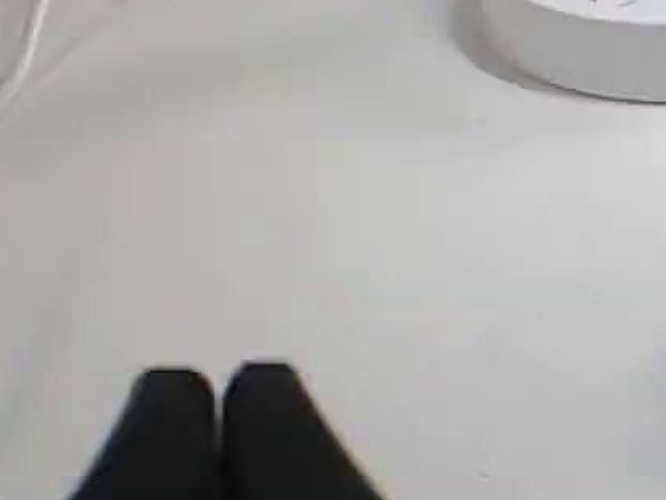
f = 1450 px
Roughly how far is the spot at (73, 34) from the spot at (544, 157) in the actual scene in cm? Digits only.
23.1
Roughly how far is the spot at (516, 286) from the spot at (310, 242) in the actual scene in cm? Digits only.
7.0
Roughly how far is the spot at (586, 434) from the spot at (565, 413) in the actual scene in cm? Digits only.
1.0
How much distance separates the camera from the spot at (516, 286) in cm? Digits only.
45.4
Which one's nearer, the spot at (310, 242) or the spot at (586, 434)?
spot at (586, 434)
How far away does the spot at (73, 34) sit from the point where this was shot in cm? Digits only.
63.2
